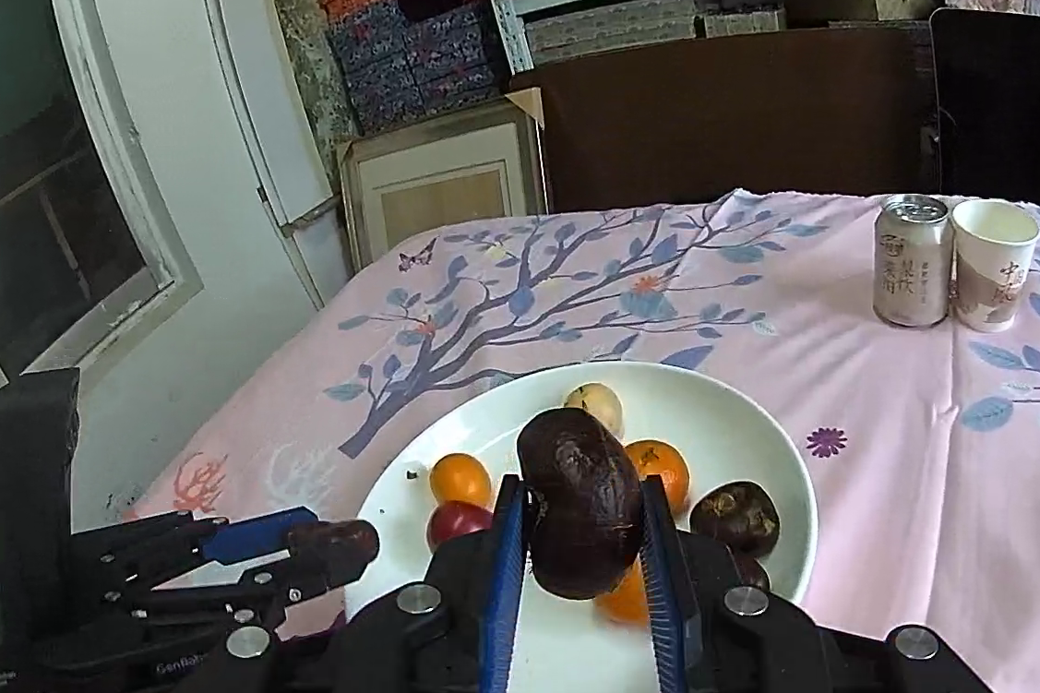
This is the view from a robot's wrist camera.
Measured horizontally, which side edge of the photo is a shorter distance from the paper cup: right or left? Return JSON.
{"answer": "right"}
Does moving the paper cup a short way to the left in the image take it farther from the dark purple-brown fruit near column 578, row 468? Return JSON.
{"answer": "no"}
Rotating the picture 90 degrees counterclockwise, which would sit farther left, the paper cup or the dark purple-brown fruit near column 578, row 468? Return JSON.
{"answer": "the paper cup"}
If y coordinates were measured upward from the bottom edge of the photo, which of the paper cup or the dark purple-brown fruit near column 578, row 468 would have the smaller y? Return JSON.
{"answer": "the dark purple-brown fruit"}
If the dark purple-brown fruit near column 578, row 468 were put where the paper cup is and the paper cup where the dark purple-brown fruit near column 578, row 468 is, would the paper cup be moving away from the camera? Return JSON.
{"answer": "no"}
